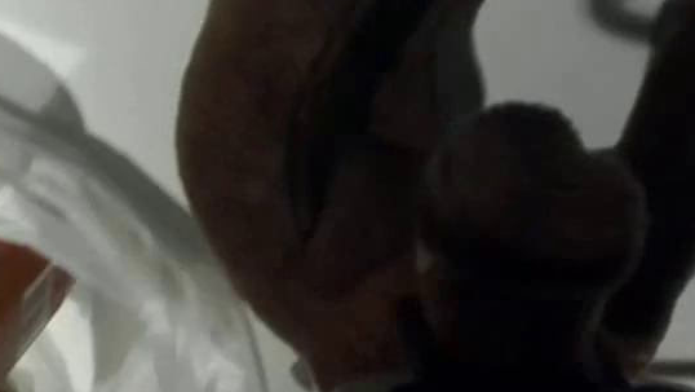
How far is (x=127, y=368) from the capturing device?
26.9cm

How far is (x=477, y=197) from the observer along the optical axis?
0.128 m

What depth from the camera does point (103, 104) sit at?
26.0 cm

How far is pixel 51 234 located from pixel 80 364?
0.295ft

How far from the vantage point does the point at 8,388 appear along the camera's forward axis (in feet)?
1.078

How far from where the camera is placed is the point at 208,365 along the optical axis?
273mm

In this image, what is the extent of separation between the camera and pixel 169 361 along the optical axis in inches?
10.57

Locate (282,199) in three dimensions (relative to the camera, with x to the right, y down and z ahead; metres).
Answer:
(-0.011, 0.001, 0.158)

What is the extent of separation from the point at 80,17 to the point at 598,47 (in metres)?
0.129

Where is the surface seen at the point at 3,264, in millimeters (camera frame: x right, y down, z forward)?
(-92, 18, 249)

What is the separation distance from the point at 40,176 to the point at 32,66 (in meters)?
0.032

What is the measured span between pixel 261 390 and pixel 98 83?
0.106 metres

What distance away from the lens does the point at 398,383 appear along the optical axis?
13.2cm

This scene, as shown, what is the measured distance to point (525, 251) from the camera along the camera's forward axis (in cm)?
12.7

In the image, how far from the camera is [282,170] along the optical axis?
0.510 ft

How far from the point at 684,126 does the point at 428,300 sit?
0.181 feet

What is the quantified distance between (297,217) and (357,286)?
16mm

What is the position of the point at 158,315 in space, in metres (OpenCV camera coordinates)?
(-0.053, 0.033, 0.263)
